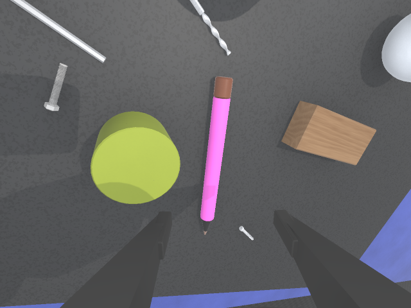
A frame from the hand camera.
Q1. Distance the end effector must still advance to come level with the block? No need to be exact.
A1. 0.07m

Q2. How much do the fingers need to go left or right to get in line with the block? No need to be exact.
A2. 0.09m right

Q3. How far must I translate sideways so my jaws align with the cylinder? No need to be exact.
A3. 0.05m left

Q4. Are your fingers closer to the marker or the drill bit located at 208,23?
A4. the marker

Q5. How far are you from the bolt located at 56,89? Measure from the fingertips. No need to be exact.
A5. 0.12m

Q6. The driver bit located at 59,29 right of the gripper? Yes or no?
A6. no

